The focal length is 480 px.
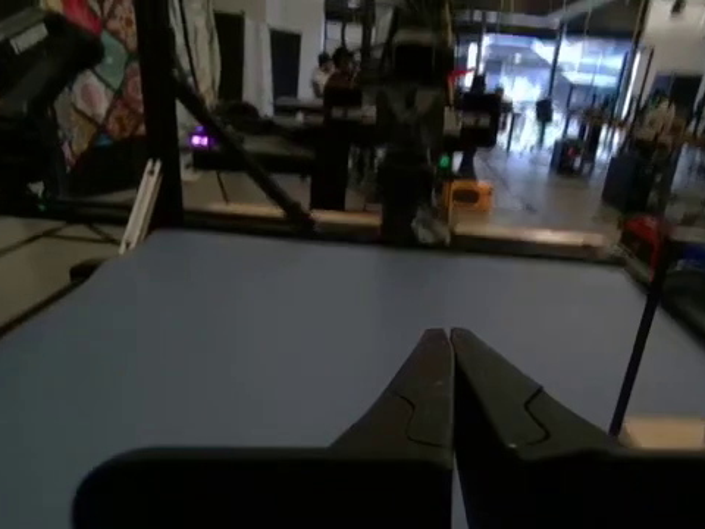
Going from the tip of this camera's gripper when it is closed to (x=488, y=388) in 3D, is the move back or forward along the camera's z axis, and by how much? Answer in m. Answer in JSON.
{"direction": "back", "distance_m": 0.035}

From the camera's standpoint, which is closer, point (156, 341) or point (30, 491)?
point (30, 491)

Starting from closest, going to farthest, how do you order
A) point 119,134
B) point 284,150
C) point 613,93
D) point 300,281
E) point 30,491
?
point 30,491 < point 300,281 < point 284,150 < point 119,134 < point 613,93

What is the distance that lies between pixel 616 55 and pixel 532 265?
4.628m

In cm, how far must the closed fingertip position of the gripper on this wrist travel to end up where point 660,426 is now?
29.0

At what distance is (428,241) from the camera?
0.772 m

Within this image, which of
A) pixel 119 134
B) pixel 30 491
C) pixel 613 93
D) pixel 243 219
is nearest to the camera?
pixel 30 491

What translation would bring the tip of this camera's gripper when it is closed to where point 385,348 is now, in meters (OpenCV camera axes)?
(0.013, 0.065, 0.368)

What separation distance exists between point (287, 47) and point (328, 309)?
14.786 feet

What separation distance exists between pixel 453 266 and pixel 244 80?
4.135 m

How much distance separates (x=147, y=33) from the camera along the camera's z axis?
0.703 m

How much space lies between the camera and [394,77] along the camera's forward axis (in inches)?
20.09

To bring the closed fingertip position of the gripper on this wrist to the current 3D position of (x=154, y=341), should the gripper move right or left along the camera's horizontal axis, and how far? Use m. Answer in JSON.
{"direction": "left", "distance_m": 0.207}

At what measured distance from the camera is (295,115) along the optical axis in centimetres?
150.2

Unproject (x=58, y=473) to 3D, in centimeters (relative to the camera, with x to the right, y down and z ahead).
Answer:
(-18.5, 13.2, 31.6)

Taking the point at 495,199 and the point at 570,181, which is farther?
the point at 570,181

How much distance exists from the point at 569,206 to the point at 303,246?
375.6cm

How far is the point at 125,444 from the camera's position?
0.341 metres

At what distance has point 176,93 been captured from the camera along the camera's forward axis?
0.737m

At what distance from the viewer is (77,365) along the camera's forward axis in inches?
16.86

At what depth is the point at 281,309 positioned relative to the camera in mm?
544

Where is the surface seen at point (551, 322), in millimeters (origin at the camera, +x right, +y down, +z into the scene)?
(237, 69, 545)

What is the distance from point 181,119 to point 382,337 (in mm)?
835

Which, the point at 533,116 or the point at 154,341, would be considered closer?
the point at 154,341

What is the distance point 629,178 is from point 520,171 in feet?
3.401

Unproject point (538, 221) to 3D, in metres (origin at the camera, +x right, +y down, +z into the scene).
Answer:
(1.408, -0.328, 3.485)

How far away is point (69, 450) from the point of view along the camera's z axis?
0.335 metres
